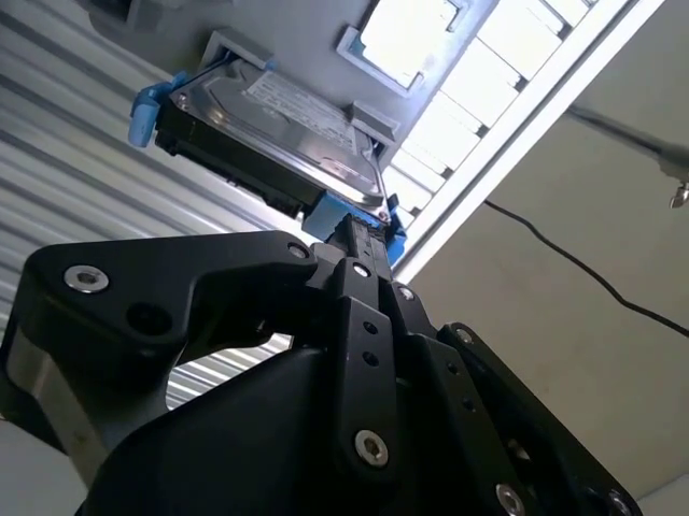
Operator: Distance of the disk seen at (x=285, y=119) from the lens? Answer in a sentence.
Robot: The scene depth at the disk seen at (x=285, y=119) is 7.6 in.
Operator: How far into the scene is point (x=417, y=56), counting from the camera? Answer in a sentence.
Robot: The estimated depth of point (x=417, y=56) from the camera is 10.5 in.
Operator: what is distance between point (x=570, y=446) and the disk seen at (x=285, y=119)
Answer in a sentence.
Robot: The vector from point (x=570, y=446) to the disk seen at (x=285, y=119) has a length of 6.4 in.
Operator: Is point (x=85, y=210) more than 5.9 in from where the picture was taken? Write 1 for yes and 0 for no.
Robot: 1
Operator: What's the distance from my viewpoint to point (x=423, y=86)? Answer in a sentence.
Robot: Point (x=423, y=86) is at a depth of 11.3 in.
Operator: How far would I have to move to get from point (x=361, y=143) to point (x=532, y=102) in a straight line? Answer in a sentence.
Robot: In the real scene, point (x=361, y=143) and point (x=532, y=102) are separated by 6.0 in, point to point.
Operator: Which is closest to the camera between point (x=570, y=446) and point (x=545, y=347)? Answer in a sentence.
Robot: When point (x=570, y=446) and point (x=545, y=347) are compared by distance to the camera, the closer is point (x=570, y=446).
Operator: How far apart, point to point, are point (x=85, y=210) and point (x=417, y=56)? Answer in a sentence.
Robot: The Euclidean distance from point (x=85, y=210) to point (x=417, y=56) measures 11.1 in.
